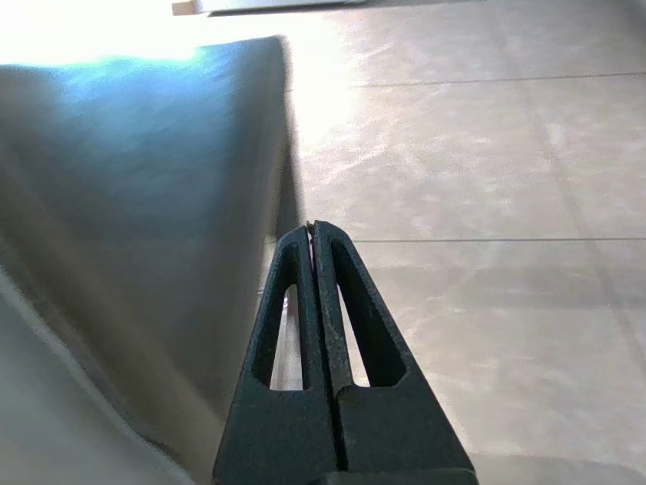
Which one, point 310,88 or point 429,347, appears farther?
point 310,88

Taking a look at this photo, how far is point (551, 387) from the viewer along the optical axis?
2.745 ft

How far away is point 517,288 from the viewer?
3.201 feet

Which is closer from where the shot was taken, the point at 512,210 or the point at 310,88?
the point at 512,210

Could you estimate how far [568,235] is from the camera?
3.483 ft

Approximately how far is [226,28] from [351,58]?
1.733 feet

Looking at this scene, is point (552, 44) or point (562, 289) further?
point (552, 44)

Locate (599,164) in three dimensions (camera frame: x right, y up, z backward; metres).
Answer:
(0.630, 0.177, -1.199)

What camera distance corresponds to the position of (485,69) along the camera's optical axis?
1.51m

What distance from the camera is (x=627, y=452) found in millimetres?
763

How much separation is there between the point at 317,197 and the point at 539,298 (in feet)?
1.69

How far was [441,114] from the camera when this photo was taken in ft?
4.49

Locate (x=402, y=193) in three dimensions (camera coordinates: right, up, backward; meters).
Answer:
(0.182, 0.113, -1.169)

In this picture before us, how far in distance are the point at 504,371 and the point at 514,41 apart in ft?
3.82

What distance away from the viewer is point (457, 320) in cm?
93.1

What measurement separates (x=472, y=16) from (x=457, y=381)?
4.469 ft

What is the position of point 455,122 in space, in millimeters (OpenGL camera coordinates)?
(343, 314, -1344)

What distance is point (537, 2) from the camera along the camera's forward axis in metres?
1.77

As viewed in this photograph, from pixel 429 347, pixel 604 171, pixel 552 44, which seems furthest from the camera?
pixel 552 44

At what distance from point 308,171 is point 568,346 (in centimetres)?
67.4

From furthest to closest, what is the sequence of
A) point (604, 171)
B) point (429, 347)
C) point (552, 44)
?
point (552, 44) > point (604, 171) > point (429, 347)

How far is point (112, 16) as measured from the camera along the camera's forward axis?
6.398 ft

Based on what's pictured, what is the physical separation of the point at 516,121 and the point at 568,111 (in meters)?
0.14
